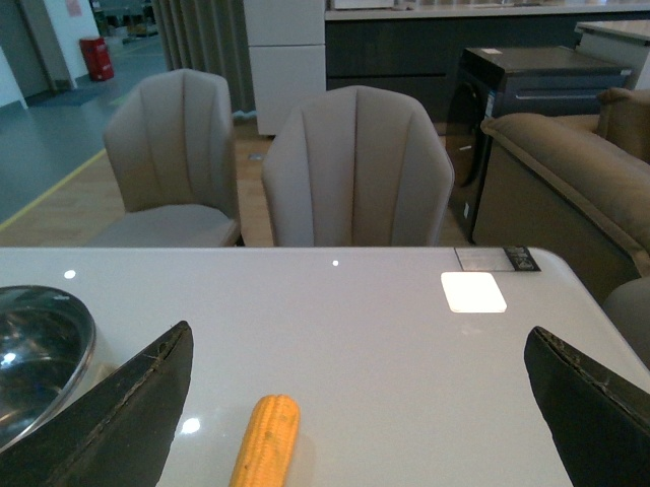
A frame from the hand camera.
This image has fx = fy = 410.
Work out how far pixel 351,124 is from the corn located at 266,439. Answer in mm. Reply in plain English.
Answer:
It's about 799 millimeters.
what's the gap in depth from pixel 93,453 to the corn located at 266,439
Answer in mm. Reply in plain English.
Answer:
About 316 millimeters further away.
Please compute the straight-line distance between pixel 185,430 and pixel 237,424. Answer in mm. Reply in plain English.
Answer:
The distance is about 57 millimeters.
